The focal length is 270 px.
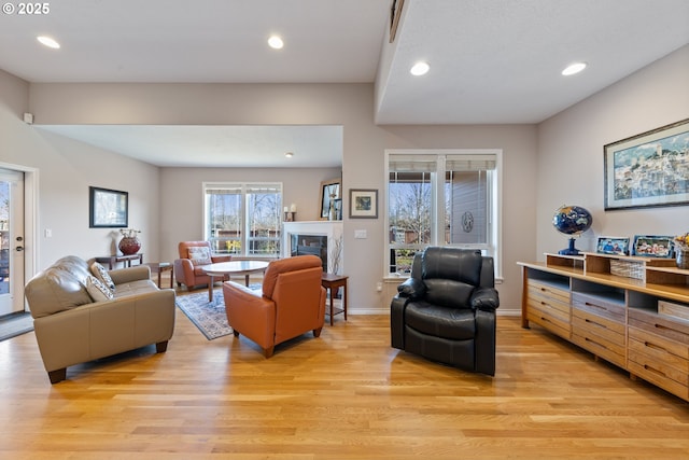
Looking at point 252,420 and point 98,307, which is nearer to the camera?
point 252,420

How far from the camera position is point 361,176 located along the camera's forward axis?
11.8 feet

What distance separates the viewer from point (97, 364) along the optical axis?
2334 mm

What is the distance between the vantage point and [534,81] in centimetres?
257

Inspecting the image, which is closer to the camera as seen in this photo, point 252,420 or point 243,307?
point 252,420

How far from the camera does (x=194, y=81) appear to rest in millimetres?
3492

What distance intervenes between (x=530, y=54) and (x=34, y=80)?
5691 millimetres

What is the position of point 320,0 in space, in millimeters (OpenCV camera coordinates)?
(-205, -1938, 2252)

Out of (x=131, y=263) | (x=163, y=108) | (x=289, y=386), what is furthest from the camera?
(x=131, y=263)

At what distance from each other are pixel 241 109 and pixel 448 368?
380 centimetres

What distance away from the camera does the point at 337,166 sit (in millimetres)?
5891

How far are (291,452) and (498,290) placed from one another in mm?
3270

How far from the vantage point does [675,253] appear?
215cm

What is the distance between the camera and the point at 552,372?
2254 millimetres

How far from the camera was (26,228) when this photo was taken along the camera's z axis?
3580 millimetres

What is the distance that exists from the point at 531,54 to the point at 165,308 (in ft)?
12.7

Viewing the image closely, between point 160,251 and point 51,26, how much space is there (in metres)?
4.55

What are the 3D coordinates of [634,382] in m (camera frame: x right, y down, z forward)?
(2.29, 1.20, 2.10)

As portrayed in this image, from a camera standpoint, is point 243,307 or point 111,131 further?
point 111,131

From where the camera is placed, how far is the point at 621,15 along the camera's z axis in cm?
178

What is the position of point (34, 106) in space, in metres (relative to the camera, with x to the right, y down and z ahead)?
(-4.07, -1.63, 3.51)

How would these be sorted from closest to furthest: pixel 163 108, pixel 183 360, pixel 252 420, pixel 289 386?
pixel 252 420
pixel 289 386
pixel 183 360
pixel 163 108

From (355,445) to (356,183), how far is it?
2777 mm
